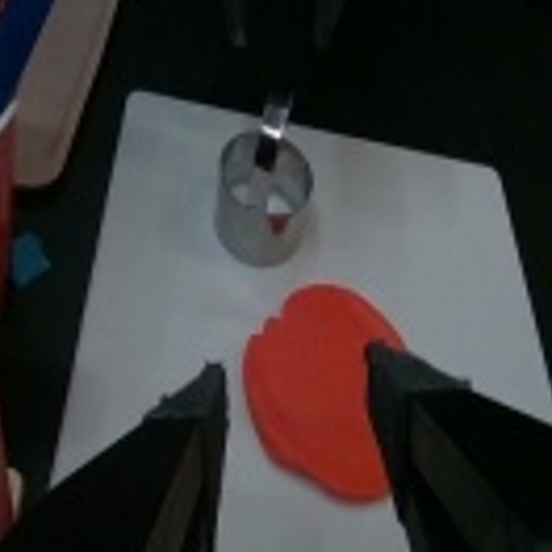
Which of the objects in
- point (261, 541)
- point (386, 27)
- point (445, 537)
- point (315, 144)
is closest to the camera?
point (445, 537)

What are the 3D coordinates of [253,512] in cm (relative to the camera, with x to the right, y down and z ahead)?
(-1.1, 8.2, 30.4)

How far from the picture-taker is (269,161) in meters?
0.342

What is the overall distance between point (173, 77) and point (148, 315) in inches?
6.27

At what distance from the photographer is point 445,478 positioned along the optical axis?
0.101 metres

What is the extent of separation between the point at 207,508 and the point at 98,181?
29.7 centimetres

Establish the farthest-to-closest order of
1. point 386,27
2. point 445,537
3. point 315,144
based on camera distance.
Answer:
point 386,27
point 315,144
point 445,537

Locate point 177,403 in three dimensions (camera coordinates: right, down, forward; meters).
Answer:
(-0.018, 0.018, 0.121)

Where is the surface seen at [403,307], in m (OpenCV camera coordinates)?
(0.076, 0.014, 0.387)

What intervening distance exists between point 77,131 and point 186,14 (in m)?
0.130

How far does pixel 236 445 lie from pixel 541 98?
361 millimetres

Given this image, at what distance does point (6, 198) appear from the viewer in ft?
0.934

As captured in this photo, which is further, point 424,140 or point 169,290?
point 424,140

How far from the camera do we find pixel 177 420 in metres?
0.112

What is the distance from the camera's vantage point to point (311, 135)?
17.67 inches

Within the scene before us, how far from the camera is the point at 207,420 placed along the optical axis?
0.382ft

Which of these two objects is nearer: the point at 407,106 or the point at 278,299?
the point at 278,299

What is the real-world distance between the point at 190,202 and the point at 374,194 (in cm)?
12.2

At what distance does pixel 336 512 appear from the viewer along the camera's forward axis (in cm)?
31.2

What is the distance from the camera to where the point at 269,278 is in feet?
1.242

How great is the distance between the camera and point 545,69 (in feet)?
1.829

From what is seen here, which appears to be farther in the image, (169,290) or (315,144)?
(315,144)

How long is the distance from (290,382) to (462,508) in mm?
242
